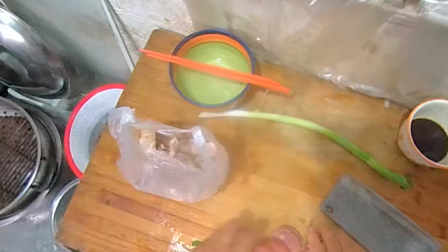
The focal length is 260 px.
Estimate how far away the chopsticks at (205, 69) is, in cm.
41.8
